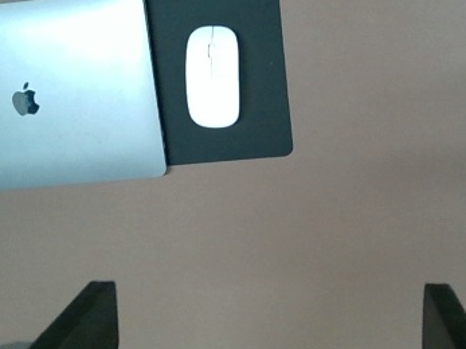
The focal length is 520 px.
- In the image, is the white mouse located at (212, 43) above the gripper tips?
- yes
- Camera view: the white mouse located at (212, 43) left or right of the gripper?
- left
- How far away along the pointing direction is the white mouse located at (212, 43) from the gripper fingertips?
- 0.414 metres
